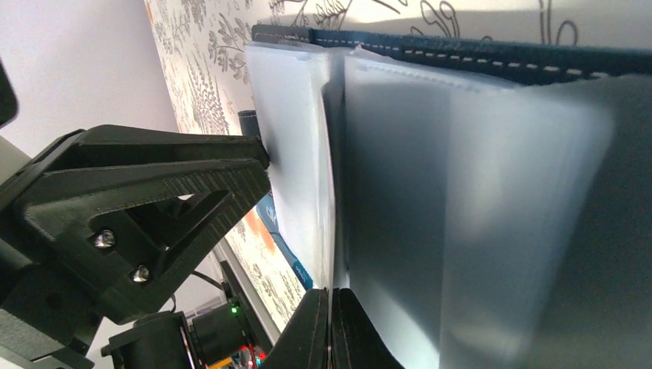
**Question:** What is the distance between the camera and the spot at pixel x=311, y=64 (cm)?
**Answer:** 9.0 centimeters, roughly.

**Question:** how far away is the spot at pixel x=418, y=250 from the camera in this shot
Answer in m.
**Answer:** Maybe 0.077 meters.

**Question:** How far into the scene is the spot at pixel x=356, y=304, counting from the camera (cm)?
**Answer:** The depth is 7.9 centimeters.

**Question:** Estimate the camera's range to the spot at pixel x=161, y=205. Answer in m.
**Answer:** Depth: 0.158 meters.

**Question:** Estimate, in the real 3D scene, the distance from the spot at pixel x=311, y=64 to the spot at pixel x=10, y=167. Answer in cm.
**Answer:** 14.1 centimeters

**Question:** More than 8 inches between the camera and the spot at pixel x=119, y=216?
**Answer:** No

